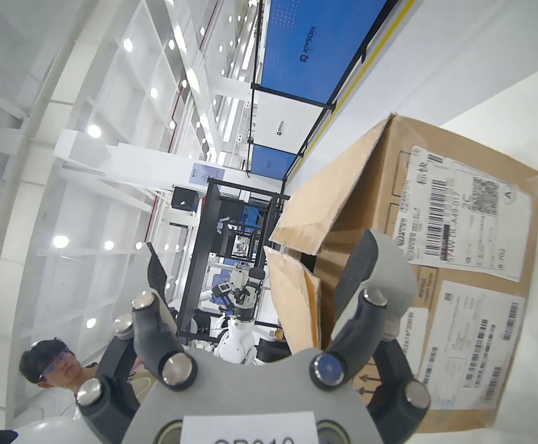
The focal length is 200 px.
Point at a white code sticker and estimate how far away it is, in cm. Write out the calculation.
Location: (280, 427)
Edges: (182, 427), (316, 427)
Size in the image = 316 - 182 = 134 px
True size ≈ 3.9 cm
Depth = focal length · true size / size in the image = 200 · 3.9 / 134 = 5.8 cm
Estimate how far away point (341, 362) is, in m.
0.061
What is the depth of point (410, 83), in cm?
122.8
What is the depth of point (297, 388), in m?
0.061
